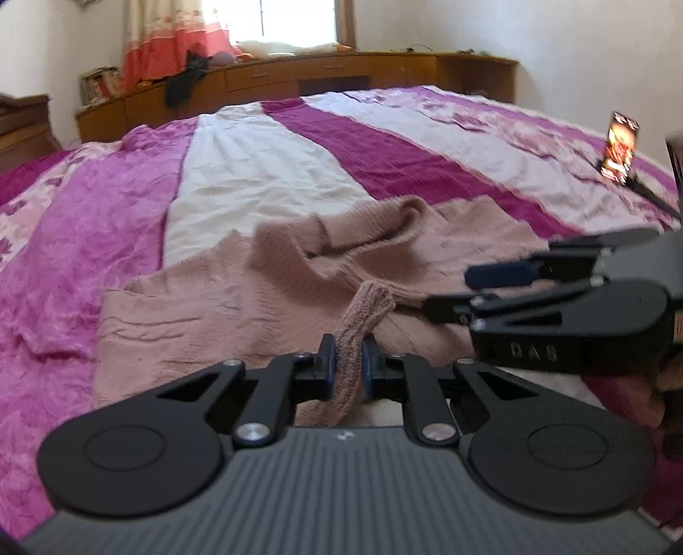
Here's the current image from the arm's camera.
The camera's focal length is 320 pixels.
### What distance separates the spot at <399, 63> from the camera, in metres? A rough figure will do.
2.21

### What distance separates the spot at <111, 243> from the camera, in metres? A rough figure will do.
0.37

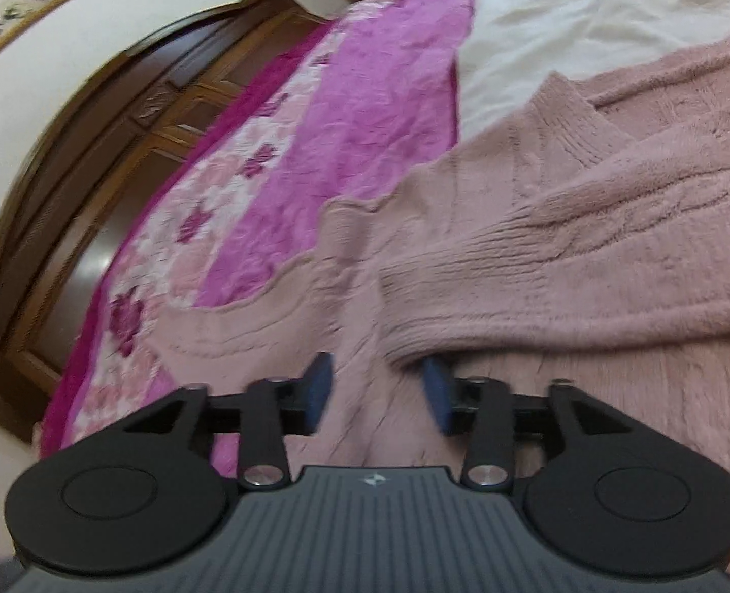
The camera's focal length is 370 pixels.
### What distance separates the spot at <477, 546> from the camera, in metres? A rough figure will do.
0.04

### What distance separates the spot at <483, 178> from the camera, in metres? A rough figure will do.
0.21

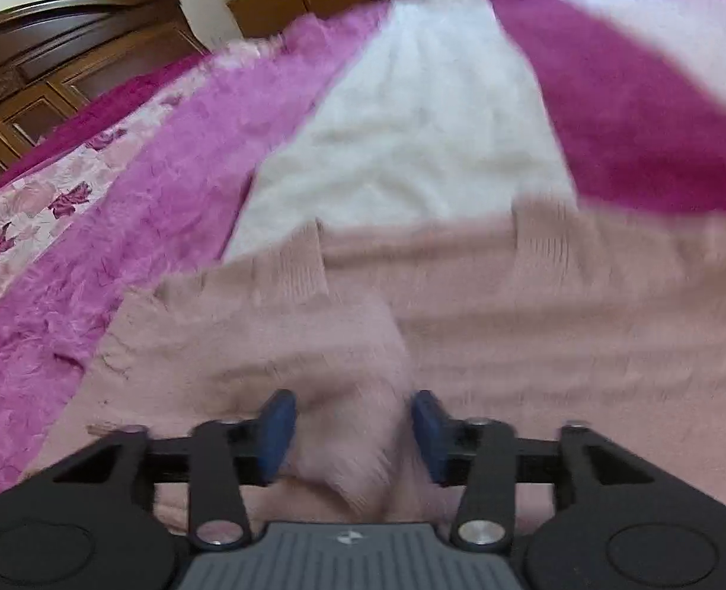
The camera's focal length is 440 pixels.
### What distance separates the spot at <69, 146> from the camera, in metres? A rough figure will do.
0.78

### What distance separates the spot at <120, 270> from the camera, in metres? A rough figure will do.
0.40

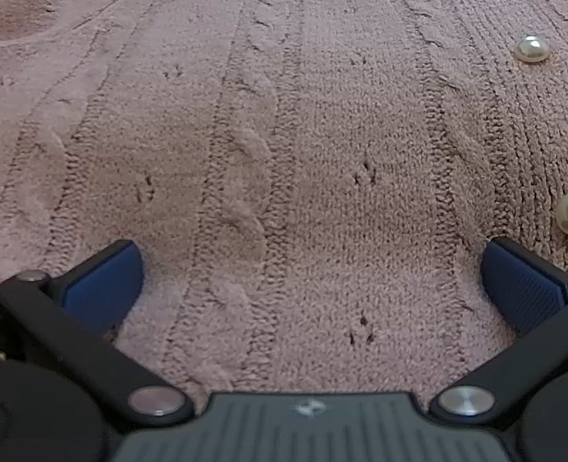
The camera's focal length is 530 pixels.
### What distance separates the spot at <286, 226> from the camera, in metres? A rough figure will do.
0.14

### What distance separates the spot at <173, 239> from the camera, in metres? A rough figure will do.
0.14

